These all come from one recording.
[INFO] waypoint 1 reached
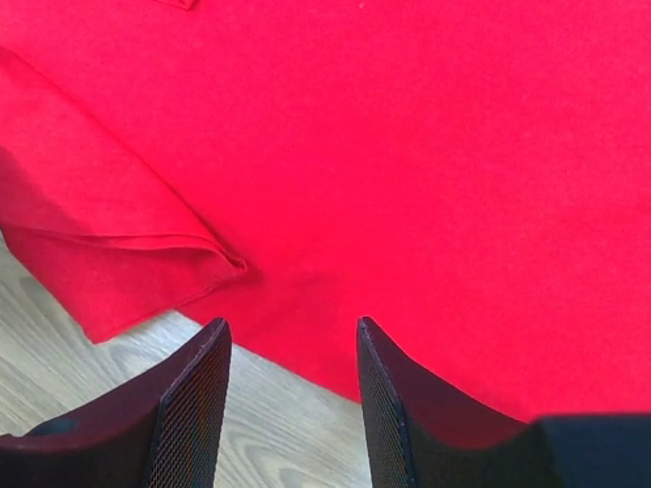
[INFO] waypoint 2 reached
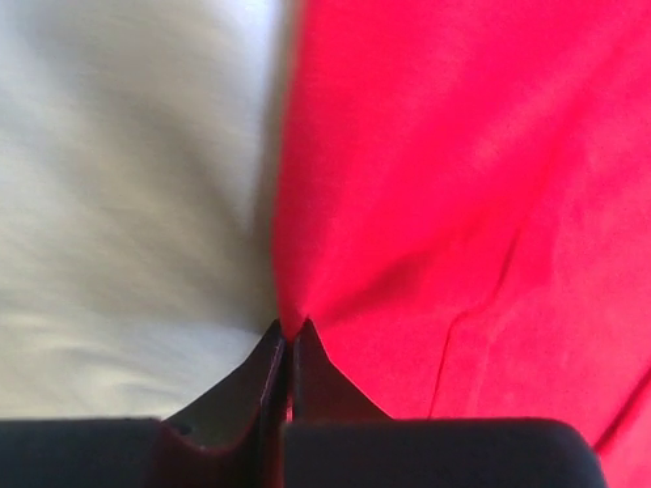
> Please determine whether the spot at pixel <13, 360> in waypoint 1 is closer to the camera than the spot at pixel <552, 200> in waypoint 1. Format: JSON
{"result": false}
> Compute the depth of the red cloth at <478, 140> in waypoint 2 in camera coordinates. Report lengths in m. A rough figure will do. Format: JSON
{"result_m": 0.13}
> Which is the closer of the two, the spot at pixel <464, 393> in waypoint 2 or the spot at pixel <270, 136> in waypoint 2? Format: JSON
{"result": "spot at pixel <270, 136> in waypoint 2"}
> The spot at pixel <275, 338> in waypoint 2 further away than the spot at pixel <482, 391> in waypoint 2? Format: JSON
{"result": false}
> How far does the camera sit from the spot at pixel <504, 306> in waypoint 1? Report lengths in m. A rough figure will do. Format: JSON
{"result_m": 0.23}
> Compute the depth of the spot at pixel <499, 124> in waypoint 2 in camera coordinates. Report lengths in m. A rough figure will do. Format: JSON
{"result_m": 0.13}
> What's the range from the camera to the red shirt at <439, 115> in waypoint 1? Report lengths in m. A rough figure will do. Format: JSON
{"result_m": 0.24}
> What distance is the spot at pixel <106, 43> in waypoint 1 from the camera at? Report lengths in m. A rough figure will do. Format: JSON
{"result_m": 0.27}
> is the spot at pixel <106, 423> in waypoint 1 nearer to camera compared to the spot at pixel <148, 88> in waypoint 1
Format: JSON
{"result": true}
